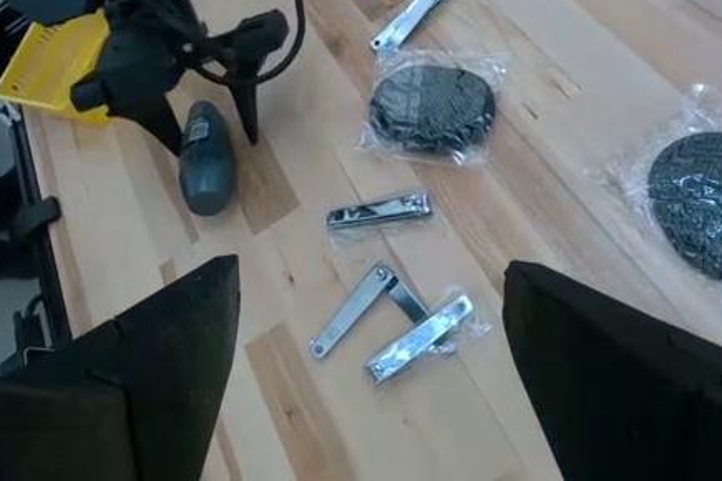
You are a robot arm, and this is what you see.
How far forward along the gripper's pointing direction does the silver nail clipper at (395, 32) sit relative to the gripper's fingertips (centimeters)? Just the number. 37
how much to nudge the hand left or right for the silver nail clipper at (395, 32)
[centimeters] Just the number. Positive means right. 5
